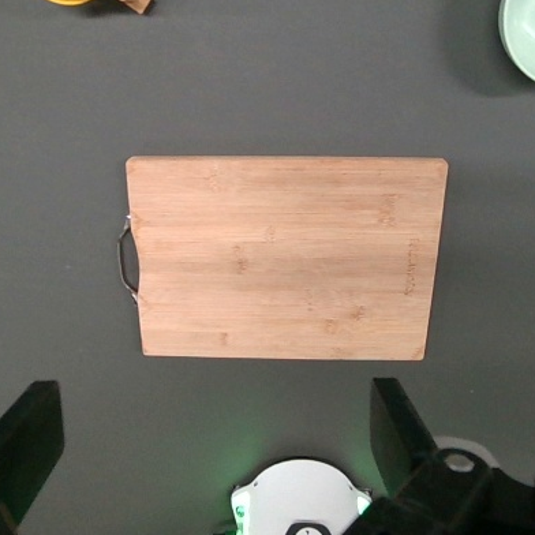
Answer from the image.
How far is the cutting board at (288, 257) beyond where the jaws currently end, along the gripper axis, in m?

Approximately 0.413 m.

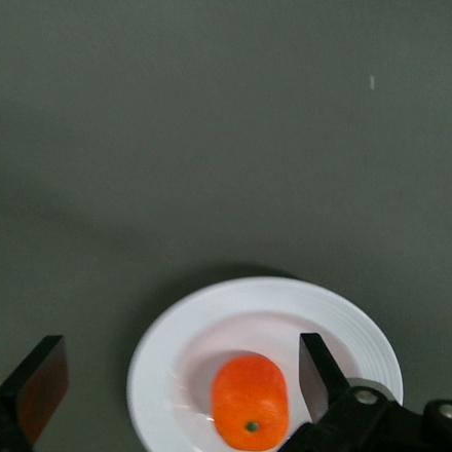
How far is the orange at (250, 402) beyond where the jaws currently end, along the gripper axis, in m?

Approximately 0.112 m.

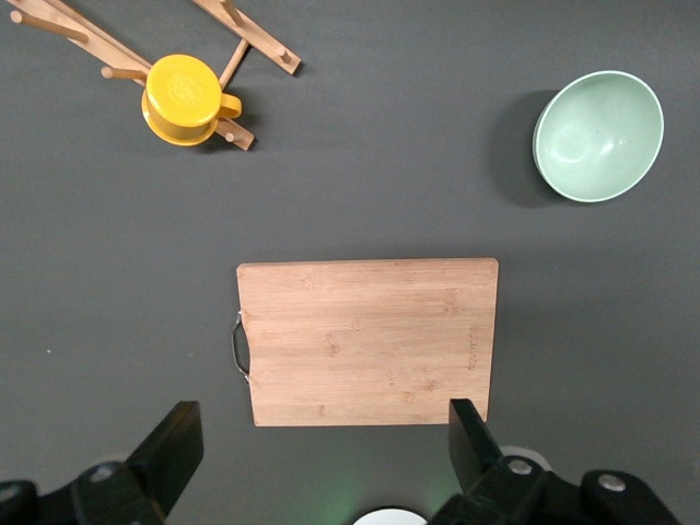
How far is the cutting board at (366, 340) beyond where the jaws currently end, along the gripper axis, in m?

Approximately 0.395 m.

